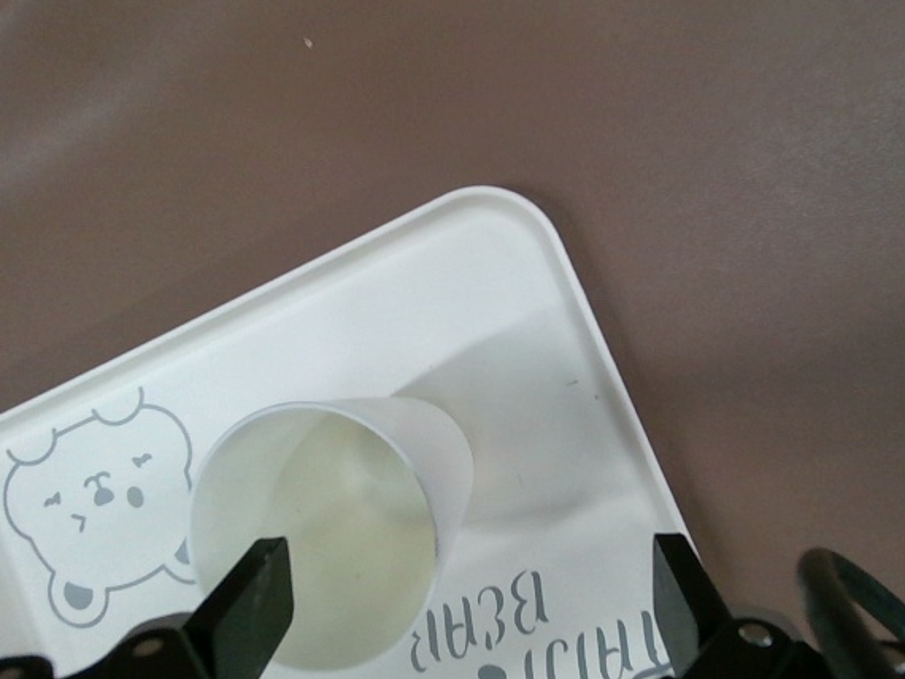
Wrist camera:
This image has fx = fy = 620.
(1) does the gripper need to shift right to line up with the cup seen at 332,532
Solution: No.
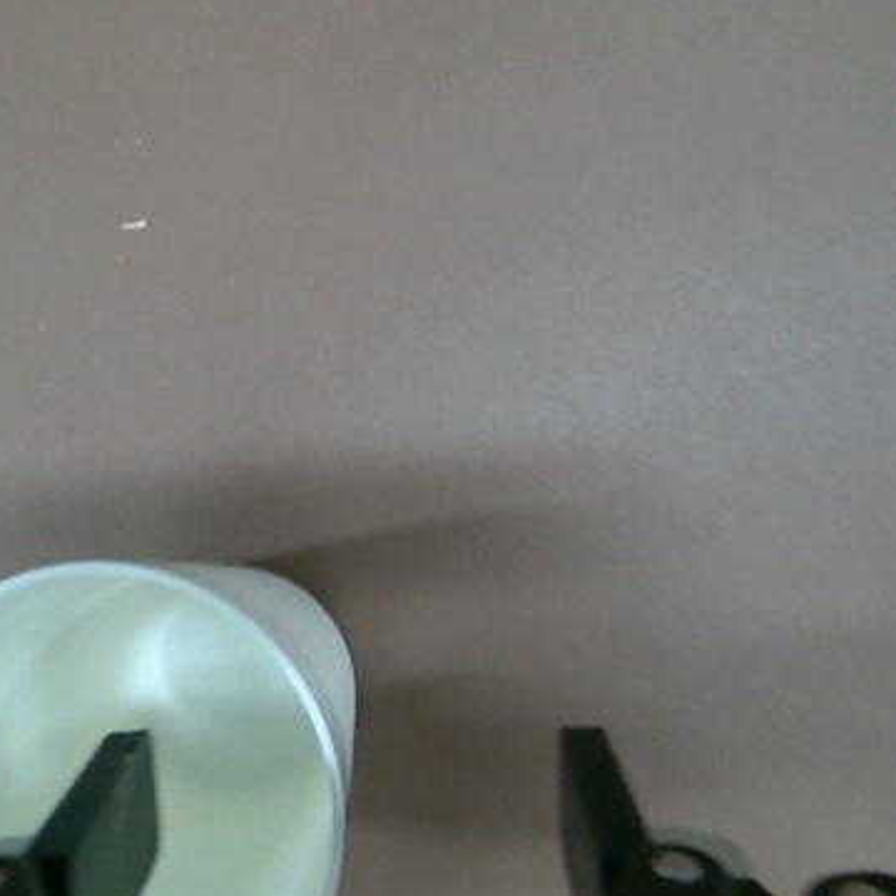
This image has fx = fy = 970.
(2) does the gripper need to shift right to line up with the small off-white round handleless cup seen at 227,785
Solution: No.
